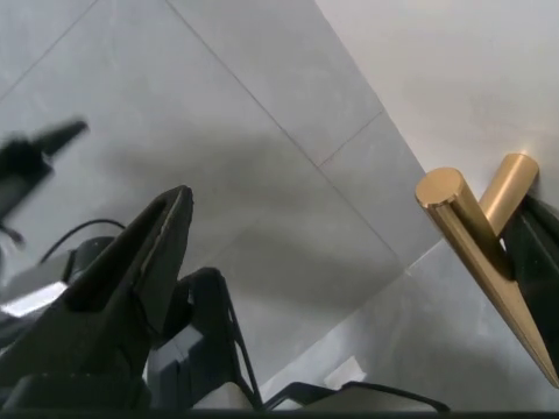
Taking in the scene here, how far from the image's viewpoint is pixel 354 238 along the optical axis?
2.523ft

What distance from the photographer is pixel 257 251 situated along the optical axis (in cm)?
75.3

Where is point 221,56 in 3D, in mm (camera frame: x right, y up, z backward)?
(-78, 213, -535)

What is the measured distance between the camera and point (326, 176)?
0.675 meters

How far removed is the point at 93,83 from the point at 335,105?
1.144ft

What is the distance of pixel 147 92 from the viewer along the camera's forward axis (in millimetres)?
554

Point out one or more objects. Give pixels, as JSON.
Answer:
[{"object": "gold handle", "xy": [480, 251]}]

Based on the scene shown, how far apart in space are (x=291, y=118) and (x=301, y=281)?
0.368 m

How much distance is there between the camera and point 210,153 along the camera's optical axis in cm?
62.0

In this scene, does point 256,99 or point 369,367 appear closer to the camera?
point 256,99

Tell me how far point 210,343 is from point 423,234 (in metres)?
0.515

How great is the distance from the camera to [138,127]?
58.2 centimetres

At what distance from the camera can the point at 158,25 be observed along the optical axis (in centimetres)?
50.3

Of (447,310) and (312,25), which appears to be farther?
(447,310)

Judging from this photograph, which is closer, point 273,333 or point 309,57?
point 309,57

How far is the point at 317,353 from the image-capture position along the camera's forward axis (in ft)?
3.092

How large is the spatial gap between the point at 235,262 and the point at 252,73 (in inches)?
14.42

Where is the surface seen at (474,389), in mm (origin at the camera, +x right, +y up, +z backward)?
(362, -334, -673)
